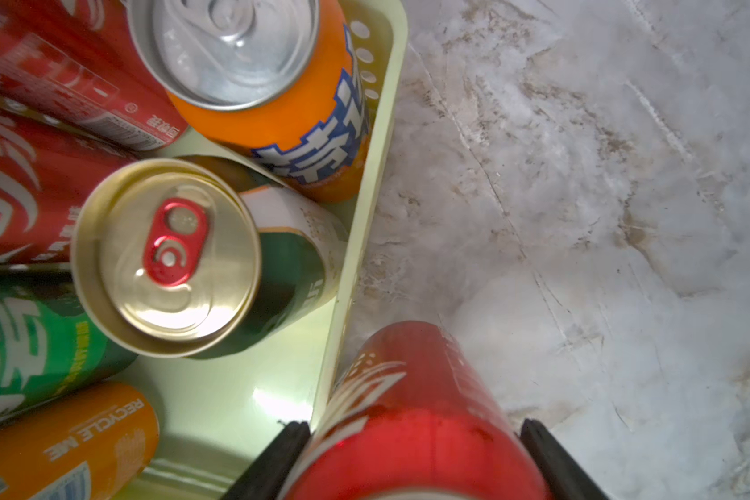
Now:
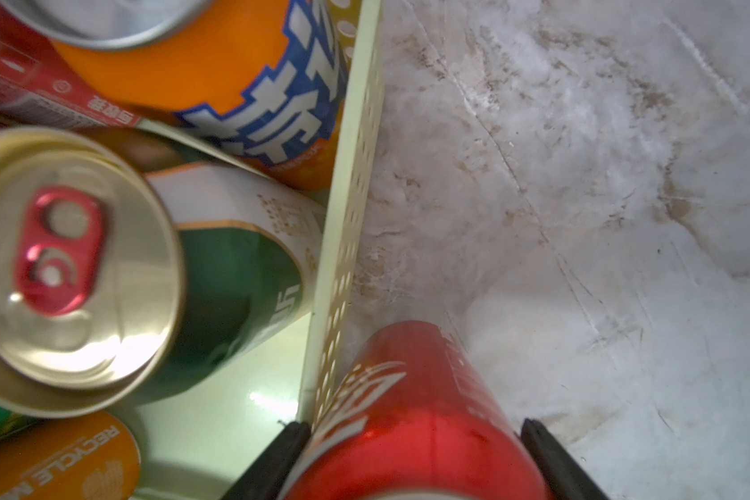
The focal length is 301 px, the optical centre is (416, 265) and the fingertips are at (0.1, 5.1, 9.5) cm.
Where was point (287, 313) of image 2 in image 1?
[313, 301]
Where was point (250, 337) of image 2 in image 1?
[290, 314]
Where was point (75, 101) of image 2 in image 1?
[138, 119]
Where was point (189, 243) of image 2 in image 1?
[264, 242]
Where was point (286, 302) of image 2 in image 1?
[314, 292]
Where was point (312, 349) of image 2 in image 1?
[335, 330]
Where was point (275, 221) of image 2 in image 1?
[311, 229]
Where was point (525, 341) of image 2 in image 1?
[503, 342]
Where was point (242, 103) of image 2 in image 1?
[298, 144]
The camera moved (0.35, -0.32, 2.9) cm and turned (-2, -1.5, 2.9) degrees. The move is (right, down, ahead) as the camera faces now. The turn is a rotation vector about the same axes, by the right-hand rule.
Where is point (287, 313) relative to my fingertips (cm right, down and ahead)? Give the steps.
Match in image 1: (313, 301)
Lens distortion: small
Corrected for the turn = (313, 301) rotated by (2, 1.5, -2.9) degrees = (324, 295)
Shift in x = 324 − 287 = 37 px
Pixels from centre = 324 − 416 = -92 px
Depth = (focal length × move right − pixels from centre × move ahead) ÷ shift = (301 × 0.35 − (-92) × 2.9) ÷ 37 = (105.35 − (-266.8)) ÷ 37 = 372.15 ÷ 37 = 10.1 cm
Right of the camera = (x − centre x) × depth ÷ focal length = (287 − 416) × 10.1 ÷ 301 = -4.3 cm
Down from the camera = (y − centre y) × depth ÷ focal length = (313 − 265) × 10.1 ÷ 301 = 1.6 cm
From the fingertips = (right, down, depth) − fingertips = (-4.3, 1.6, 10.1) − (0.1, 5.1, 9.5) = (-4.4, -3.5, 0.6) cm
Would closing now pinch that exact spot? no
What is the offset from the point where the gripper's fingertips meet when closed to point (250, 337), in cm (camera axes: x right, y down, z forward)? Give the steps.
Match in image 1: (290, 314)
Lens distortion: small
Corrected for the turn = (290, 314) rotated by (2, 1.5, -2.9) degrees = (302, 309)
Shift in x = 302 − 250 = 52 px
Pixels from centre = 302 − 416 = -114 px
Depth = (focal length × move right − pixels from centre × move ahead) ÷ shift = (301 × 0.35 − (-114) × 2.9) ÷ 52 = (105.35 − (-330.6)) ÷ 52 = 435.95 ÷ 52 = 8.4 cm
Right of the camera = (x − centre x) × depth ÷ focal length = (250 − 416) × 8.4 ÷ 301 = -4.6 cm
Down from the camera = (y − centre y) × depth ÷ focal length = (337 − 265) × 8.4 ÷ 301 = 2.0 cm
From the fingertips = (right, down, depth) − fingertips = (-4.6, 2.0, 8.4) − (0.1, 5.1, 9.5) = (-4.7, -3.1, -1.1) cm
Would closing now pinch that exact spot? no
